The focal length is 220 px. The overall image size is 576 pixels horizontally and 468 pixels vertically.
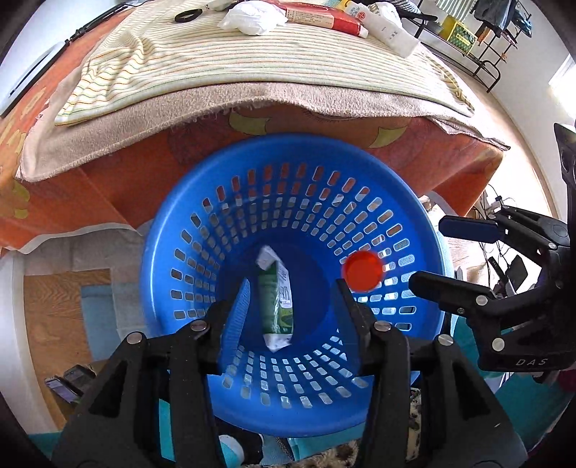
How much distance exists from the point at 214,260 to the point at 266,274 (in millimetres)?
84

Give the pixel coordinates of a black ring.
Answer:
[187, 16]

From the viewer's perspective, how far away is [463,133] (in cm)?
18.0

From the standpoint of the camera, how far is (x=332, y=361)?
233 mm

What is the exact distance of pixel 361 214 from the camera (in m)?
0.25

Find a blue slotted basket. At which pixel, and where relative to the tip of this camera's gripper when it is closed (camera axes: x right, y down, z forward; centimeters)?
(202, 215), offset (-8.2, -4.6, 6.9)

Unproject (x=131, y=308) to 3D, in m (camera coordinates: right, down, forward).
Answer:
(-0.301, 0.155, 0.327)

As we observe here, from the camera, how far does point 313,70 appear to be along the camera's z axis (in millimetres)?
146

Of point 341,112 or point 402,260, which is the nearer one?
point 341,112

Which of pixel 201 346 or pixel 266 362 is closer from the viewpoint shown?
pixel 201 346

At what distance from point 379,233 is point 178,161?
0.22m

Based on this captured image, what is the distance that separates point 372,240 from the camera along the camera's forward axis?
0.26 metres

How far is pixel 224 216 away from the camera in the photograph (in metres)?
0.24

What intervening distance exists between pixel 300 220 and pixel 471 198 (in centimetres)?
35.5

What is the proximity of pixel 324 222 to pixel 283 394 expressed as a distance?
228mm

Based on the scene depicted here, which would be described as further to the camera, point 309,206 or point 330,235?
point 330,235

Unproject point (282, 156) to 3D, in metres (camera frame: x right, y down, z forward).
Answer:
(-0.006, -0.066, 0.200)

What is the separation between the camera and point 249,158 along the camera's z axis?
0.19 meters

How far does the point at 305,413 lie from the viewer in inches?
5.04
